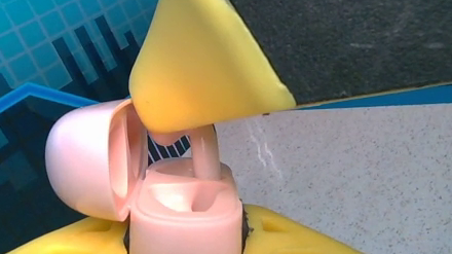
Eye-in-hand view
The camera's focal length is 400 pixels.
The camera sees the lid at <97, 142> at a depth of 7.7 centimetres.
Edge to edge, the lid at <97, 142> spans 2.1 centimetres.
